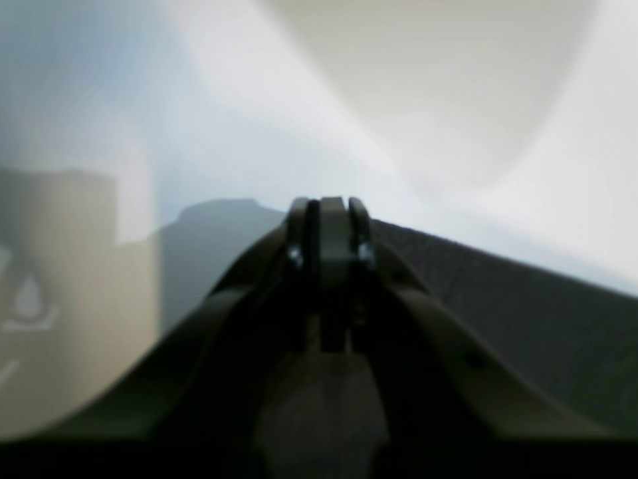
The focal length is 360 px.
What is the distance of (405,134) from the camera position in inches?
7.15

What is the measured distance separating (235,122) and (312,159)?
3.9 cm

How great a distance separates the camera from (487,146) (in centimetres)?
18.9

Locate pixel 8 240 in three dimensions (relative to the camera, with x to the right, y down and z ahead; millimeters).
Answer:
(-132, 0, 154)

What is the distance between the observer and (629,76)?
197 millimetres

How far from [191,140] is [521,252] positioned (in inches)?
6.97

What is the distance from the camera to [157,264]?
16.6 cm

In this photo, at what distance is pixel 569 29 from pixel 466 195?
10.8cm

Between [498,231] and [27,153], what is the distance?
226 mm

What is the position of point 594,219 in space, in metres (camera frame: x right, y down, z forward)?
(0.156, -0.012, 0.201)

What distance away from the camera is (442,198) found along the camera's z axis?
0.612ft

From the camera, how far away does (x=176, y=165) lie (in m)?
0.164

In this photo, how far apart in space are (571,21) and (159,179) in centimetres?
22.9

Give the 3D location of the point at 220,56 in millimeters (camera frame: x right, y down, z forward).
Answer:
(-45, -83, 166)

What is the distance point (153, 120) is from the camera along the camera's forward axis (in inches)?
6.37

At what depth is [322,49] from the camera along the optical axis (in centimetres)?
17.4

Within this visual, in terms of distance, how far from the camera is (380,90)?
7.05 inches

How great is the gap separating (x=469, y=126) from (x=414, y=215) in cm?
5.5
